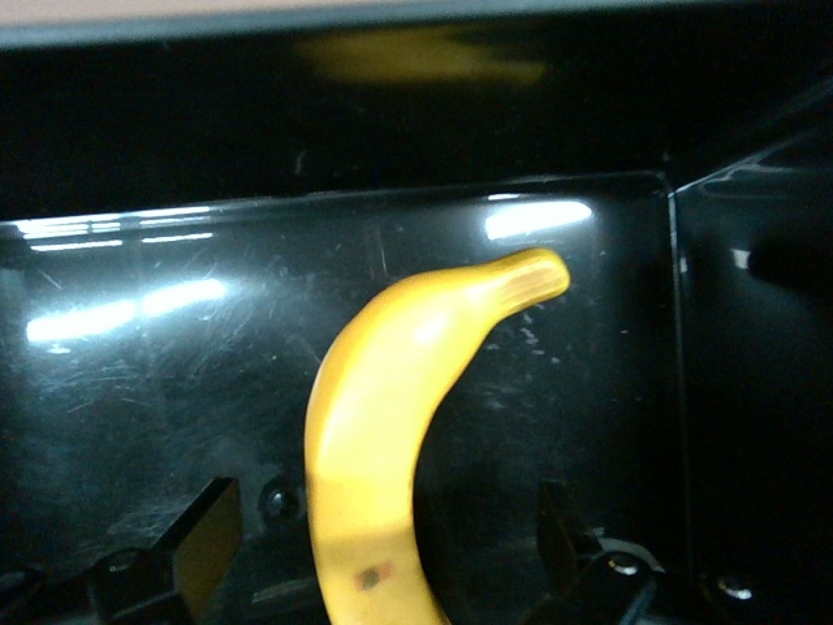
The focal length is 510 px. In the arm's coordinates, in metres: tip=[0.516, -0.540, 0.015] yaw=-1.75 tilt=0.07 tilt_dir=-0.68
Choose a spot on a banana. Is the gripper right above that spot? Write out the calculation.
Banana: at (379, 444)
Where the gripper would land: (388, 508)
Error right in the picture ≈ -0.002 m
Error up in the picture ≈ 0.026 m
Picture right, in the arm's axes = (cos(yaw), sin(yaw)) = (cos(-1.75), sin(-1.75)) = (-0.178, -0.984)
Picture up, in the arm's axes = (-sin(yaw), cos(yaw)) = (0.984, -0.178)
Move = error right × picture right + error up × picture up = -0.002 × (-0.178, -0.984) + 0.026 × (0.984, -0.178) = (0.026, -0.003) m
Goal = tip + move = (0.516, -0.540) + (0.026, -0.003) = (0.542, -0.543) m
Distance to move = √(0.026² + (-0.003)²) = 0.026 m
Lined up (within 0.02 m)? 0.026 ≥ 0.02, so no
